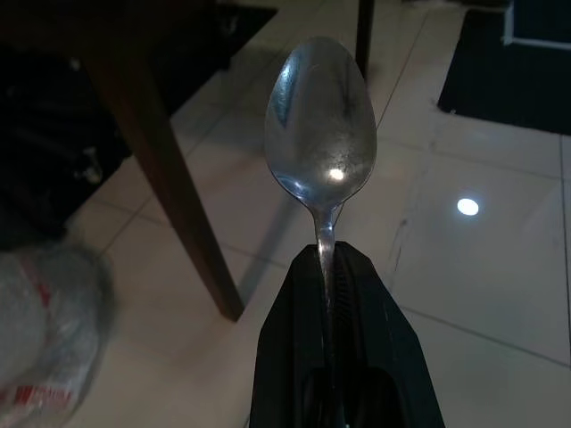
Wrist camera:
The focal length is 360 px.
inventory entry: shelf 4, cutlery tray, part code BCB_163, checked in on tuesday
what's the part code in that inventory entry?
BCB_163
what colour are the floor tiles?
the floor tiles are a pale, whitish colour.
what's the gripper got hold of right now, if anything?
it's holding a metal spoon by the handle.
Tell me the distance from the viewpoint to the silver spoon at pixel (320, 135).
Looks like 0.117 m.
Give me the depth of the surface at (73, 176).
I'd say 1.048 m.
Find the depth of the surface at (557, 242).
It's roughly 0.888 m from the lens.
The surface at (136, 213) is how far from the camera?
It's 1.031 m away.
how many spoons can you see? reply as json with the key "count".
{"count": 1}
